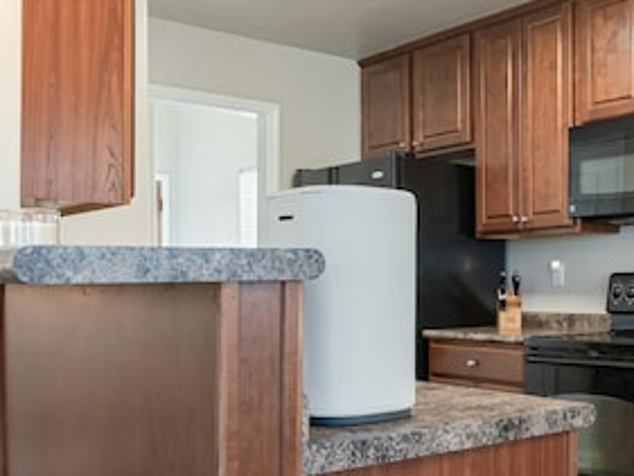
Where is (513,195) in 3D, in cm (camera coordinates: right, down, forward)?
(92, -20, 390)

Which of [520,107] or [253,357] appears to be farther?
[520,107]

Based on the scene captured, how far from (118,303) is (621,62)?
2781mm

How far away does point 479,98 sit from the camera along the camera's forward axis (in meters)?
4.13

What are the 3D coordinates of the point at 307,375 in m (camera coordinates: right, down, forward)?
(-0.01, 0.18, 1.13)

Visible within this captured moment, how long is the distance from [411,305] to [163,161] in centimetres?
706

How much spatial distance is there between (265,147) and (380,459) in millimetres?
3778

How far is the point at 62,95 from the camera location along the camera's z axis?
2.37m

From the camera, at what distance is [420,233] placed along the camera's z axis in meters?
4.03

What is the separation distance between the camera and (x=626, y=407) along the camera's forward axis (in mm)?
2939

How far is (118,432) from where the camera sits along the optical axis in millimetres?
1190

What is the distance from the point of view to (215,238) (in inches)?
289

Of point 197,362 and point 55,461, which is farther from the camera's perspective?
point 55,461

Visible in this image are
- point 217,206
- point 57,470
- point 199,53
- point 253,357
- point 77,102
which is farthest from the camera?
point 217,206

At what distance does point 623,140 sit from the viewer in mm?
3307

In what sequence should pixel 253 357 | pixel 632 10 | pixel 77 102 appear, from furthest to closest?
pixel 632 10 > pixel 77 102 > pixel 253 357

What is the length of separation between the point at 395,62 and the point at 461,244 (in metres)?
1.15

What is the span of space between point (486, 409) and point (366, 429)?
0.78 feet

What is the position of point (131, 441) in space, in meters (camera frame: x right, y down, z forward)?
(-0.24, 0.27, 1.15)

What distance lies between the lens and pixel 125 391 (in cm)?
116

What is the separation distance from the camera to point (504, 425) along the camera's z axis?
1.19 m

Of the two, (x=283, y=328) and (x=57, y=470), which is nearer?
(x=283, y=328)

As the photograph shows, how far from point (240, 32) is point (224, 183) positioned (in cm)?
278
